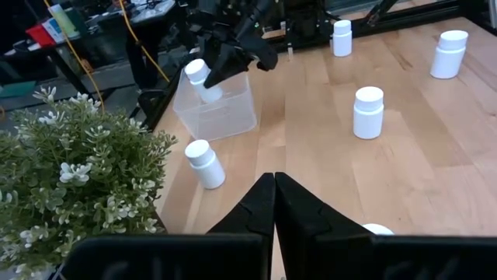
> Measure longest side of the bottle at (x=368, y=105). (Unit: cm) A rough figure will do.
around 8 cm
